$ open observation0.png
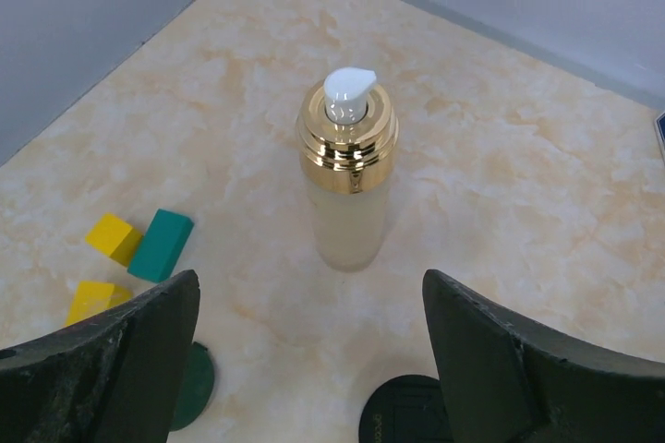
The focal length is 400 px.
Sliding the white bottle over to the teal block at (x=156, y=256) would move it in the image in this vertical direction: down.
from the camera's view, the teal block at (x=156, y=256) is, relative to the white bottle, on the left.
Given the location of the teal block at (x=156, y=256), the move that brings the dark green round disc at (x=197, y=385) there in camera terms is 3.8 centimeters left, 7.5 centimeters up and 3.2 centimeters forward.
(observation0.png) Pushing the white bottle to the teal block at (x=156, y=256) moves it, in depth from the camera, farther
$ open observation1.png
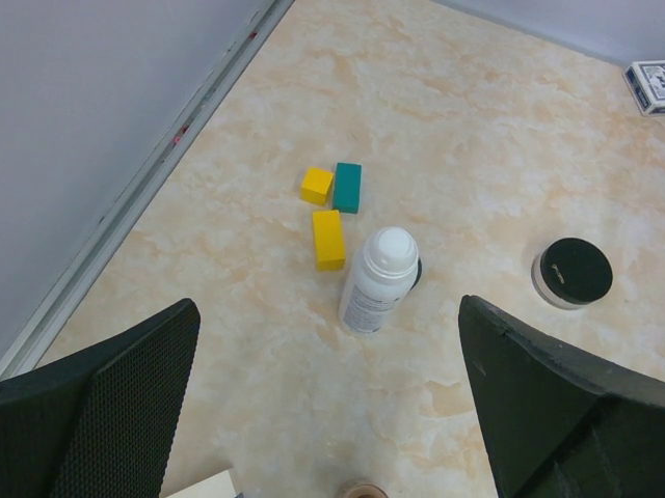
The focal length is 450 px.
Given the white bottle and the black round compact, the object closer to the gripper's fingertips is the white bottle.
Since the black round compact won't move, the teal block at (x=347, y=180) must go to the right in the image to meet it.
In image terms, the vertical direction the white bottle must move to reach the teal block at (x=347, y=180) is up.
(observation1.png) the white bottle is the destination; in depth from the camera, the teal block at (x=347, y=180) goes closer
